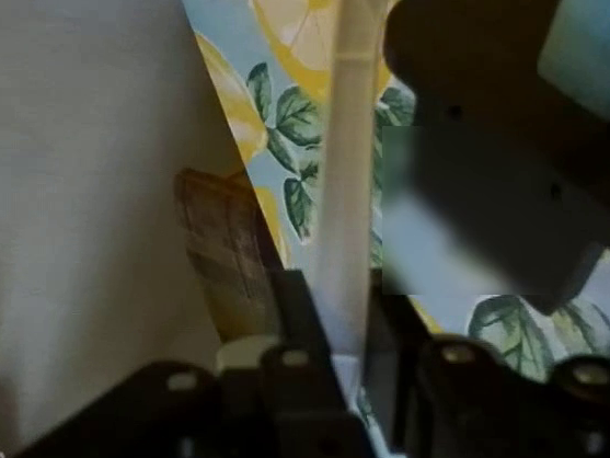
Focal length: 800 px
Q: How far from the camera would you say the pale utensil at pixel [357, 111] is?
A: Somewhere near 157 mm.
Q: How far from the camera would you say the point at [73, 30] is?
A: Somewhere near 1321 mm.
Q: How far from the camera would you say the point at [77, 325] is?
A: Somewhere near 1355 mm.
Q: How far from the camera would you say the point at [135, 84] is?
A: Somewhere near 1392 mm.
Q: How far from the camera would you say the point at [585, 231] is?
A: Somewhere near 181 mm.
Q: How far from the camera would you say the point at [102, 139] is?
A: Somewhere near 1365 mm.
